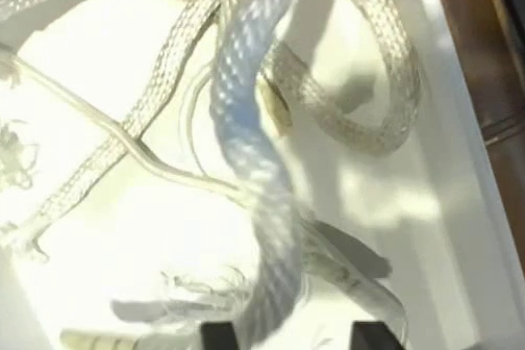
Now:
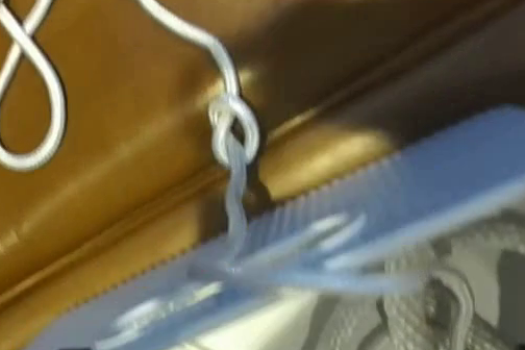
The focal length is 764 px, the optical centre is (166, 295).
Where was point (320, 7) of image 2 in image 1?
out of view
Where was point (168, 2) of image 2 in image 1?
out of view
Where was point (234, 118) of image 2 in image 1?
out of view
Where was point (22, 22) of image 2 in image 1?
out of view
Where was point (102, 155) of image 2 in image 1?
out of view
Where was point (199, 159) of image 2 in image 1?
out of view
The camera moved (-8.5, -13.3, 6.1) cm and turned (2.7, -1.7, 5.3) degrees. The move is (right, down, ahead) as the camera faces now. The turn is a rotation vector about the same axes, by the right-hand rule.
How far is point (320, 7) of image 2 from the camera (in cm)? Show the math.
Same point in image 1: out of view, so can't triangulate
Depth ~ 36.1 cm
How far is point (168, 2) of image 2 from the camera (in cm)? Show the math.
Same point in image 1: out of view, so can't triangulate
Depth ~ 37.5 cm
